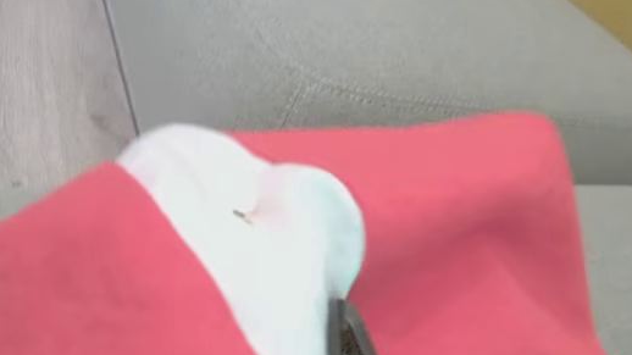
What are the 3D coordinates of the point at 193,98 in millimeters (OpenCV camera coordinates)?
(-104, -66, 524)

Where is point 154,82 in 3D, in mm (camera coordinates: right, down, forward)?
(-165, -96, 631)

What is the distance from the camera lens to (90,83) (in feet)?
3.248

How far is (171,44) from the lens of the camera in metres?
0.604

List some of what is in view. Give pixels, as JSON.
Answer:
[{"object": "red garment", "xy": [81, 333]}]

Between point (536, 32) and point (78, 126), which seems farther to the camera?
point (78, 126)

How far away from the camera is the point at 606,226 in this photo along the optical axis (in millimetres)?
366

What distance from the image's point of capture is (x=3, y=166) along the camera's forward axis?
30.63 inches

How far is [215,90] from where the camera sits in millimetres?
500

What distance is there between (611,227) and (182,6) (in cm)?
43.8

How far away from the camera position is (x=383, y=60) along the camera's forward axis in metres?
0.497

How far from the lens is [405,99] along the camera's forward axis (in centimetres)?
47.9

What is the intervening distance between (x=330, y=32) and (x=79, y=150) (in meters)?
0.485

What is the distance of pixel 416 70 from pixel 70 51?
75.5 centimetres

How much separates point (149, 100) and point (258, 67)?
0.210 m

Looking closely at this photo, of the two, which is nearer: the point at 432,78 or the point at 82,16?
the point at 432,78

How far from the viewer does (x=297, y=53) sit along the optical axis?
1.581ft

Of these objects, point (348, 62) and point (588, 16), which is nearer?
point (348, 62)
